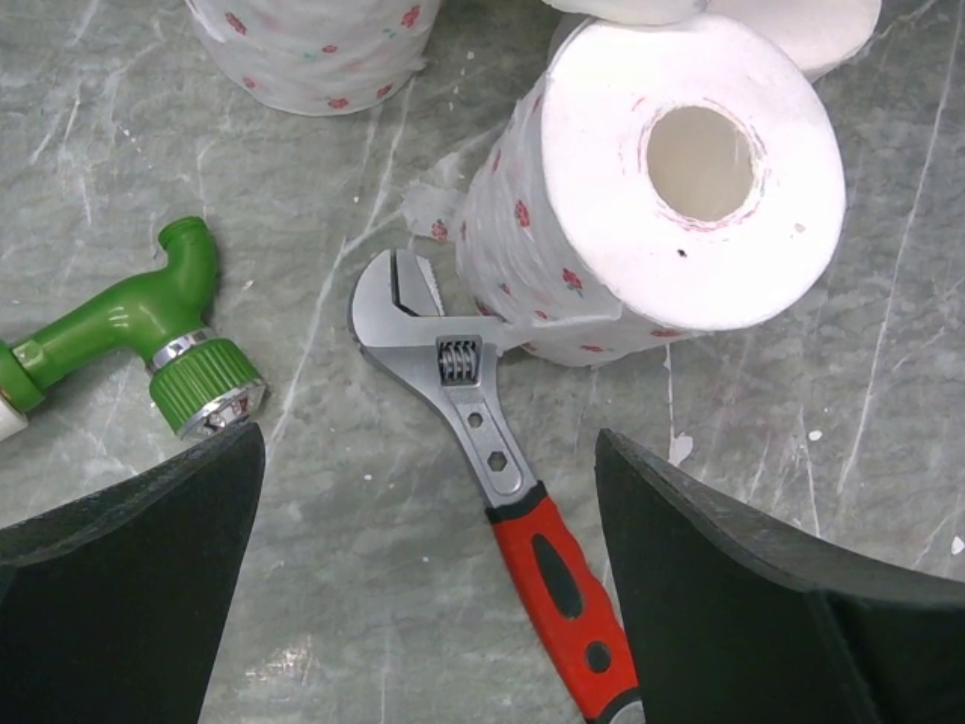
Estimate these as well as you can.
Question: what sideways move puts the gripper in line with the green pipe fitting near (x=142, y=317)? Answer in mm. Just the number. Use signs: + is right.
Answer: -114

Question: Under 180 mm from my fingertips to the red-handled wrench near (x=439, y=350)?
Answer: yes

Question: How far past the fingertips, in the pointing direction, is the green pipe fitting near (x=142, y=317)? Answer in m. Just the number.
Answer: 0.09

